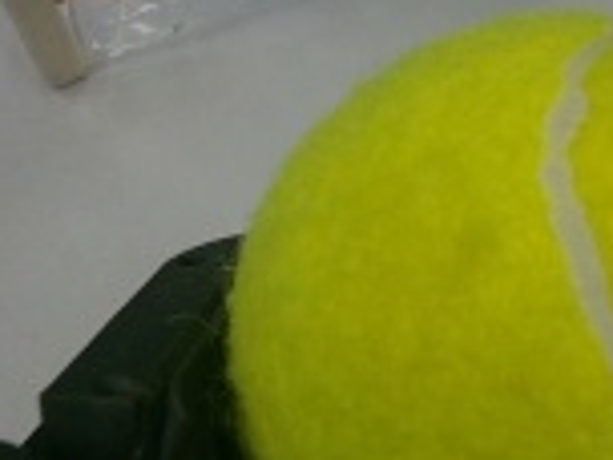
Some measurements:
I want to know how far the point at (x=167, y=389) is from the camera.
7 centimetres
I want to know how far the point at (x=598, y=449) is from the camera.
6 centimetres
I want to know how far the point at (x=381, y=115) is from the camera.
7 centimetres
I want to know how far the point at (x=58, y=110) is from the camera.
24 centimetres
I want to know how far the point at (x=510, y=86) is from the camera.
7 centimetres
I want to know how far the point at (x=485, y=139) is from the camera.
7 centimetres
